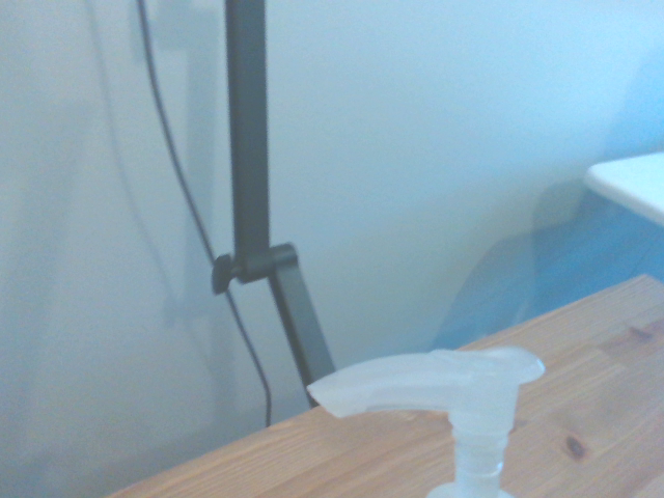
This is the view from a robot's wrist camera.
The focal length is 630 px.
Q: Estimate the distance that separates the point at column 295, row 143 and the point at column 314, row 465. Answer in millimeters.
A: My estimate is 397 millimeters.
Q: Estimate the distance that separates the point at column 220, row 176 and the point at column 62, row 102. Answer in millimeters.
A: My estimate is 174 millimeters.
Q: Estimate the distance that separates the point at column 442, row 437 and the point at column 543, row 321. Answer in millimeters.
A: My estimate is 201 millimeters.
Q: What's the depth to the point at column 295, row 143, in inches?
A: Somewhere near 27.4 inches.
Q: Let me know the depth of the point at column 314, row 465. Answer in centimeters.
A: It's 39.1 centimeters away.
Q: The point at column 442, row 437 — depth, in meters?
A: Roughly 0.431 meters from the viewpoint.
